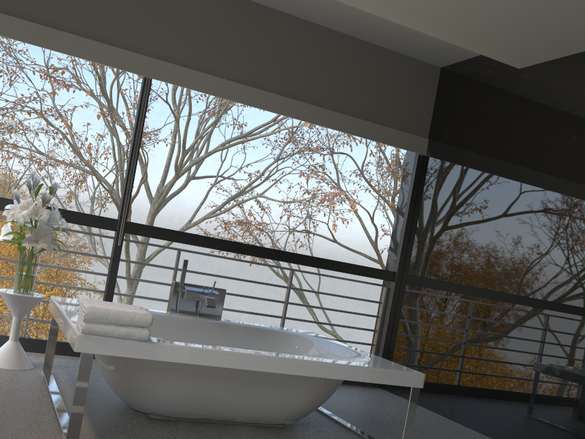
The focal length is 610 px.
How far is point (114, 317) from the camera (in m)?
2.86
